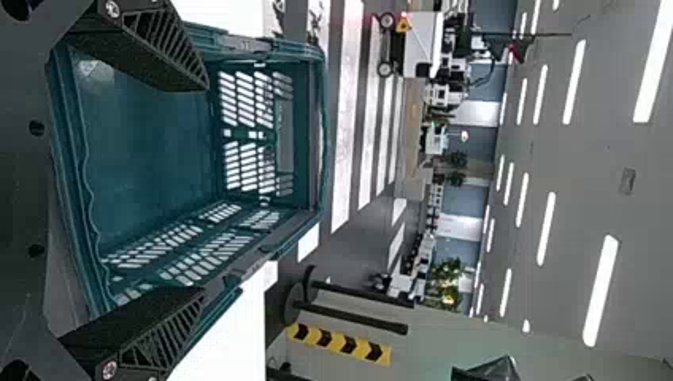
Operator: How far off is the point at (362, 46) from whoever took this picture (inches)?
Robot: 139.7 in.
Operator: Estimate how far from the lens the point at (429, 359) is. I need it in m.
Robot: 2.403 m.
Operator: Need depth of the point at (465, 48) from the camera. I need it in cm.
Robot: 884.9 cm.
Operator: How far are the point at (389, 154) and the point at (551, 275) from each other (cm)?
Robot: 307.6 cm.
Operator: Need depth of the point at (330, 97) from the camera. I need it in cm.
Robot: 289.2 cm.
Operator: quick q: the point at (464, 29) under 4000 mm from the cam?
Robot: No.
